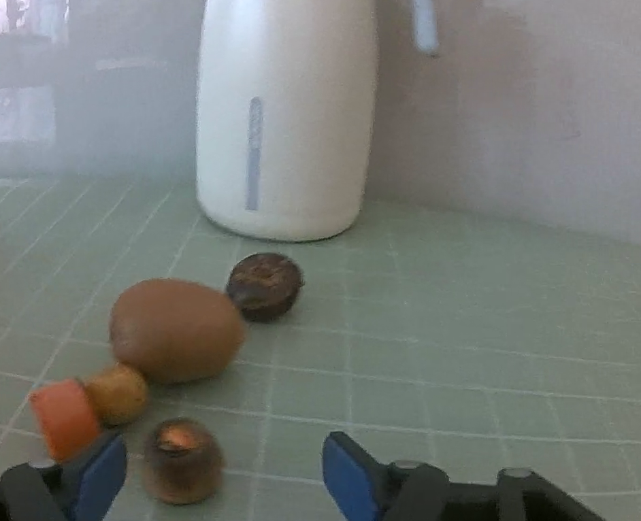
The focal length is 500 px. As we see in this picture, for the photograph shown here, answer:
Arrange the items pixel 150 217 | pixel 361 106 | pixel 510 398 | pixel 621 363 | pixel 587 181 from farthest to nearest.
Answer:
pixel 587 181 > pixel 150 217 > pixel 361 106 > pixel 621 363 > pixel 510 398

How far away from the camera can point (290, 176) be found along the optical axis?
1.100 ft

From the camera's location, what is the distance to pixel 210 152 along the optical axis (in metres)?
0.348

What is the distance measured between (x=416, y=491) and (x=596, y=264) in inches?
15.79

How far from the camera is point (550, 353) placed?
0.924 ft

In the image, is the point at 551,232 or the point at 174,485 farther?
the point at 551,232

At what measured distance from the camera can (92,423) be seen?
0.168 meters

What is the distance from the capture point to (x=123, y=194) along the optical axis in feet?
1.365

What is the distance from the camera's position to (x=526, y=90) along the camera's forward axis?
421 millimetres

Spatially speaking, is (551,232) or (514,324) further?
(551,232)

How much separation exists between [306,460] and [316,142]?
20.9 centimetres

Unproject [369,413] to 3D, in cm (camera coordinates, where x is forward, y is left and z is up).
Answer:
(22.1, -2.3, -6.8)

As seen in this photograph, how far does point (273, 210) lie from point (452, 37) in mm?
231

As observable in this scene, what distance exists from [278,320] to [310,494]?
115 mm

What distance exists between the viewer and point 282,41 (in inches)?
11.87

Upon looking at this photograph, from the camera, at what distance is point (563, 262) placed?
0.395 metres

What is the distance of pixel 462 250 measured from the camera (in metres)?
0.383

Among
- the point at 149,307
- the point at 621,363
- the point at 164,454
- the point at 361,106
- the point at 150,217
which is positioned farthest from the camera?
the point at 150,217

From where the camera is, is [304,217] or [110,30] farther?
[110,30]

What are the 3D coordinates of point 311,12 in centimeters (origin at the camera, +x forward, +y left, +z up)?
(29.6, -0.1, 15.8)

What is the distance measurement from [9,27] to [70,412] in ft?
1.416

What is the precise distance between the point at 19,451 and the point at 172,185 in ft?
1.021

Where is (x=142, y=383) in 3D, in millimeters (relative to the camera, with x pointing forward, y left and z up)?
(191, 71, -50)
